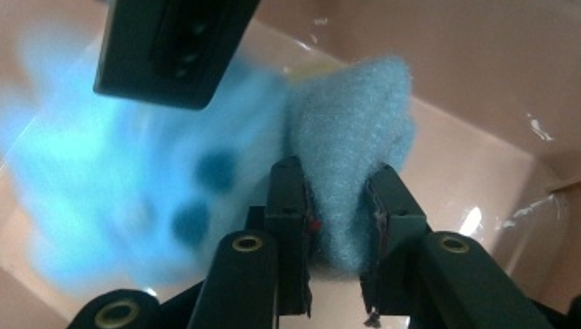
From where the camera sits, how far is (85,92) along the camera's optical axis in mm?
195

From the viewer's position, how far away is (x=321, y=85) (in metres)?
0.108

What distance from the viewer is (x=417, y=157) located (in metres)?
0.164

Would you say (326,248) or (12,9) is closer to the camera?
(326,248)

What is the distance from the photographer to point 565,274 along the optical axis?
136 millimetres

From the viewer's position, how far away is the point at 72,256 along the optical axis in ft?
0.564

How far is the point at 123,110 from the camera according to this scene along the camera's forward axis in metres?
0.189

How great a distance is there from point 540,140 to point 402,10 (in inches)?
3.13

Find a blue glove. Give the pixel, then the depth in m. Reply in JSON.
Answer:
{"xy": [135, 183], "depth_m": 0.175}

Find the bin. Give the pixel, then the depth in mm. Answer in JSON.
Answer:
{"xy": [475, 52], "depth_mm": 134}

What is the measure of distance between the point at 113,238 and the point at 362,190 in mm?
128

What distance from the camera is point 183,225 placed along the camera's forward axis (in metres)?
0.157

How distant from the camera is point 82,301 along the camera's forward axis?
0.543 ft

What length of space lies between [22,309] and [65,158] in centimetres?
7.3

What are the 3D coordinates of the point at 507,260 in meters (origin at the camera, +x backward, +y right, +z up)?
(-0.147, 0.091, -0.040)

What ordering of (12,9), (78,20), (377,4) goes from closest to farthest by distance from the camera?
(377,4) < (12,9) < (78,20)

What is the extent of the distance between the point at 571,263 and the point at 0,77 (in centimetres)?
25.9

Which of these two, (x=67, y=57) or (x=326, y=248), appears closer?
(x=326, y=248)

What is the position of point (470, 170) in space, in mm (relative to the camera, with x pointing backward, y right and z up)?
(-159, 80, -3)
